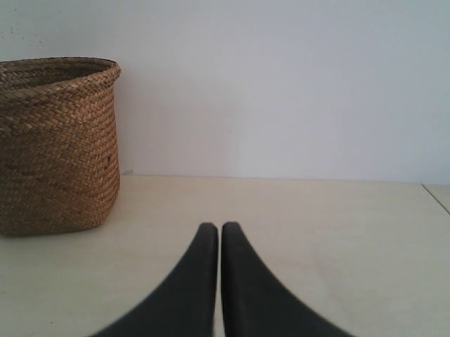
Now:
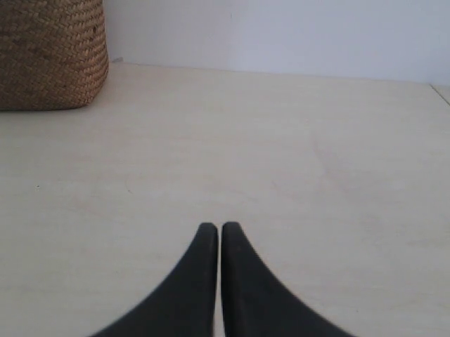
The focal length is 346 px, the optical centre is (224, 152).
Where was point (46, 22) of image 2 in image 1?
[66, 160]
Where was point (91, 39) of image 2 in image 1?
[105, 168]
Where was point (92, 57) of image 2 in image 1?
[106, 182]
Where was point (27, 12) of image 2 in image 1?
[51, 154]
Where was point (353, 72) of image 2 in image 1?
[346, 175]
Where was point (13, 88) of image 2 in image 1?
[32, 217]
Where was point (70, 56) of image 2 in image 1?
[86, 186]
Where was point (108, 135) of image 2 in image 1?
[119, 259]
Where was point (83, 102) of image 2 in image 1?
[95, 224]
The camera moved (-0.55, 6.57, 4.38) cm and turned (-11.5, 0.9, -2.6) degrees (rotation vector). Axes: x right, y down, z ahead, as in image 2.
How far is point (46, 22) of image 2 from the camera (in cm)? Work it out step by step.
In image 1: (66, 160)
Lens distortion: small
With the camera's turn undone = (66, 160) rotated by (11.5, -0.9, 2.6) degrees = (58, 82)
Parallax in y = 82 - 22 = 60 px
Pixels from centre = 82 - 152 = -70 px
Depth = (focal length · move down - pixels from centre · move ahead) / parallax = (346 · 6.57 - (-70) · 4.38) / 60 = (2273.22 - (-306.6)) / 60 = 2579.82 / 60 = 43.0 cm
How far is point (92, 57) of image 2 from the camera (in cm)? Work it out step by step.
In image 1: (106, 182)
Lens distortion: small
With the camera's turn undone = (106, 182) rotated by (11.5, -0.9, 2.6) degrees = (100, 107)
Parallax in y = 107 - 57 = 50 px
Pixels from centre = 107 - 152 = -45 px
Depth = (focal length · move down - pixels from centre · move ahead) / parallax = (346 · 6.57 - (-45) · 4.38) / 50 = (2273.22 - (-197.1)) / 50 = 2470.32 / 50 = 49.4 cm
